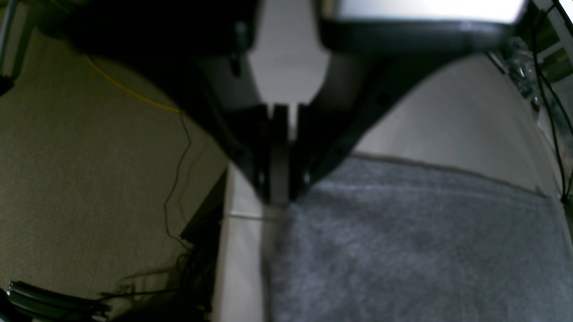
| camera range to the spot at x=548, y=234 | 279 mm. |
| camera range to the spot at x=544, y=225 | 283 mm. |
| spatial distance the spot at x=548, y=234 to the spot at x=544, y=225 | 12 mm. |
